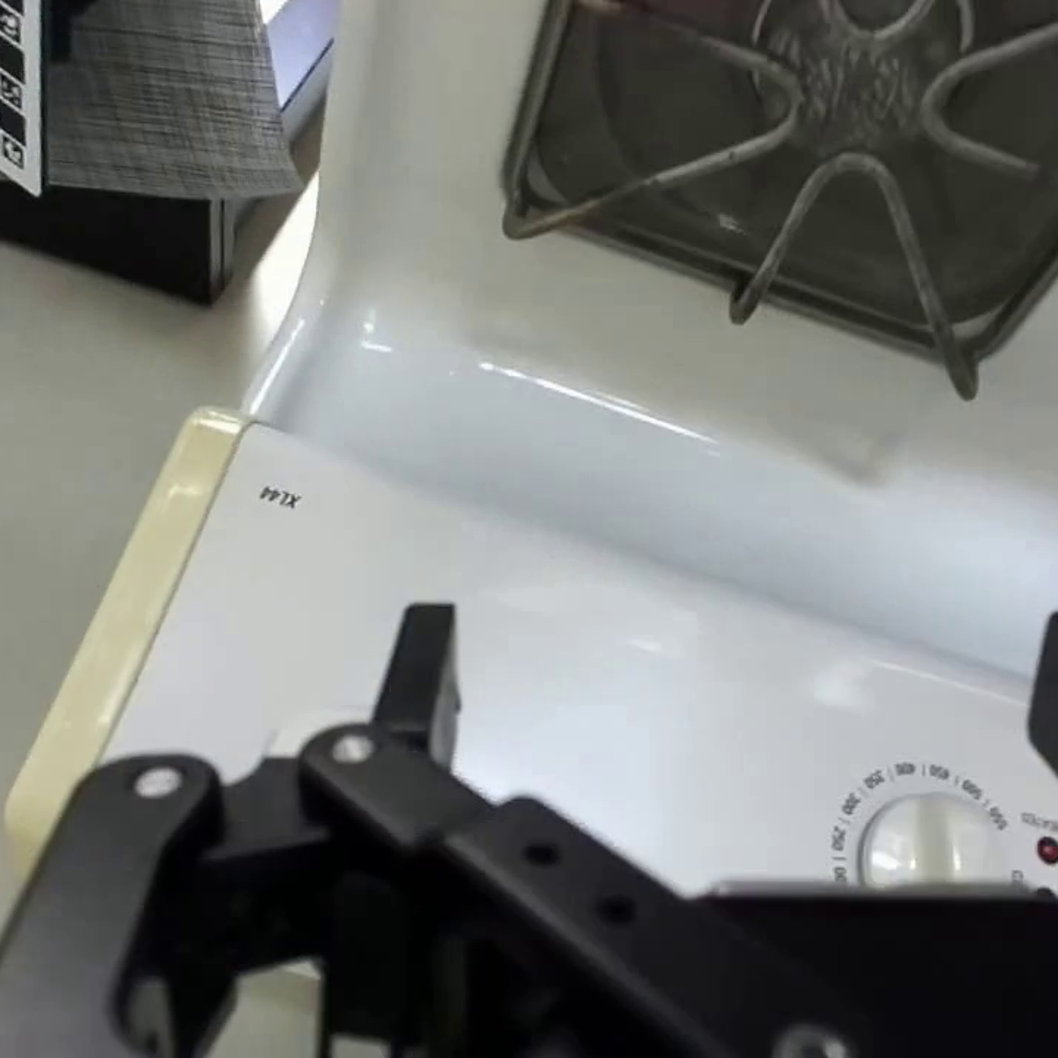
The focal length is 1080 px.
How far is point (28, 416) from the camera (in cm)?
66.2
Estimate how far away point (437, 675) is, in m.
0.14
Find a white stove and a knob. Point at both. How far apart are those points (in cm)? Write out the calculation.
White stove: at (757, 545), depth ≈ 49.5 cm
Knob: at (926, 842), depth ≈ 36.2 cm
Difference across the image ≈ 10.3 cm
Depth difference = 49.5 − 36.2 = 13.3 cm
Distance = √(difference across the image² + depth difference²) = √(10.3² + 13.3²) = 16.8 cm
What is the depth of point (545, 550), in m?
0.39
